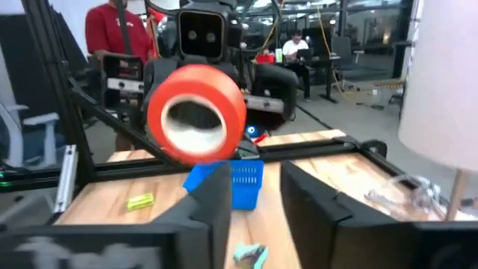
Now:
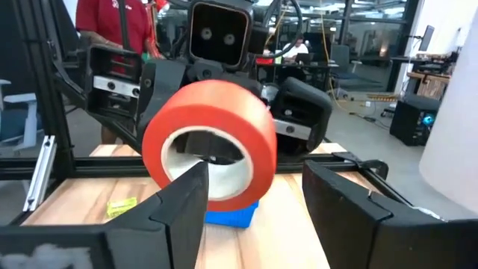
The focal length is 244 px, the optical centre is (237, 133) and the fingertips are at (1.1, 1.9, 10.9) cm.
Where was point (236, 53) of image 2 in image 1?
[218, 48]
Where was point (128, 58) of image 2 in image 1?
[133, 62]
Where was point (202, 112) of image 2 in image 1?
[186, 86]
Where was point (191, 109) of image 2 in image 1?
[178, 84]
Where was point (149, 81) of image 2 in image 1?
[150, 76]
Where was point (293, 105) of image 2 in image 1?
[268, 84]
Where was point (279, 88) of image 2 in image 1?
[255, 72]
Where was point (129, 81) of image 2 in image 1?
[135, 80]
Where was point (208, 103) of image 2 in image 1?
[189, 79]
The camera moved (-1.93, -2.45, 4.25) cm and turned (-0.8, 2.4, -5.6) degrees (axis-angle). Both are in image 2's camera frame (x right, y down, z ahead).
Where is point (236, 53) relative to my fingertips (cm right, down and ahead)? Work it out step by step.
Same point in image 1: (218, 48)
Lens distortion: small
Corrected for the turn = (218, 48) rotated by (0.8, -2.4, 5.6) degrees = (216, 42)
Parallax in x = 216 − 236 = -20 px
Pixels from centre = 216 − 237 = -21 px
Depth = (focal length × move right − pixels from centre × move ahead) / parallax = (244 × (-1.93) − (-21) × 4.25) / (-20) = (-470.92 − (-89.25)) / (-20) = -381.67 / (-20) = 19.1 cm
Right of the camera = (x − centre x) × depth / focal length = (236 − 237) × 19.1 / 244 = -0.1 cm
Down from the camera = (y − centre y) × depth / focal length = (53 − 133) × 19.1 / 244 = -6.3 cm
Offset = (right, down, depth) − fingertips = (-0.1, -6.3, 19.1) − (1.1, 1.9, 10.9) = (-1.2, -8.2, 8.2) cm
Between the fingers? no
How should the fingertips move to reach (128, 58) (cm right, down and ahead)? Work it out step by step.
Same point in image 1: (133, 62)
Lens distortion: small
Corrected for the turn = (133, 62) rotated by (0.8, -2.4, 5.6) degrees = (128, 46)
Parallax in y = 46 − 58 = -12 px
Pixels from centre = 46 − 133 = -87 px
Depth = (focal length × move down − pixels from centre × move ahead) / parallax = (244 × (-2.45) − (-87) × 4.25) / (-12) = (-597.8 − (-369.75)) / (-12) = -228.05 / (-12) = 19.0 cm
Right of the camera = (x − centre x) × depth / focal length = (128 − 237) × 19.0 / 244 = -8.5 cm
Down from the camera = (y − centre y) × depth / focal length = (58 − 133) × 19.0 / 244 = -5.8 cm
Offset = (right, down, depth) − fingertips = (-8.5, -5.8, 19.0) − (1.1, 1.9, 10.9) = (-9.6, -7.7, 8.1) cm
Between the fingers? no
